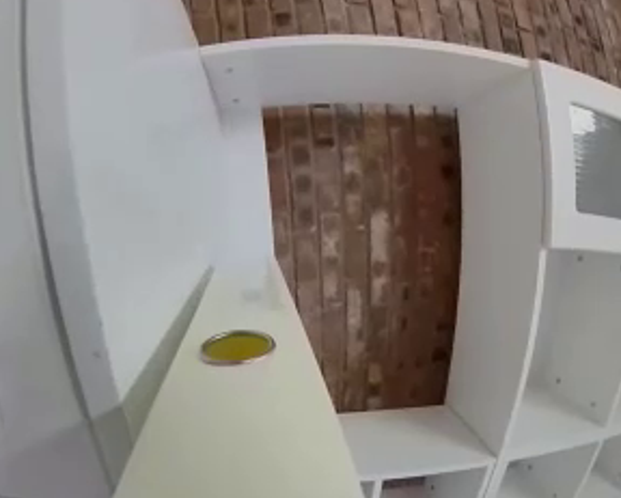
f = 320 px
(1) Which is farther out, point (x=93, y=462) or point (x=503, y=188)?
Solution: Point (x=503, y=188) is the farther one.
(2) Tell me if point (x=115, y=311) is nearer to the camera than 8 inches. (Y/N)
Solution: Y
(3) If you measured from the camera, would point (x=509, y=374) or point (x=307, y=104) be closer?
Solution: It looks like point (x=509, y=374) is nearer.
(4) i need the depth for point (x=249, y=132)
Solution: About 25.9 inches from the camera.
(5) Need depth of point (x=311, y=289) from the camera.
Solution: 30.9 inches, roughly.
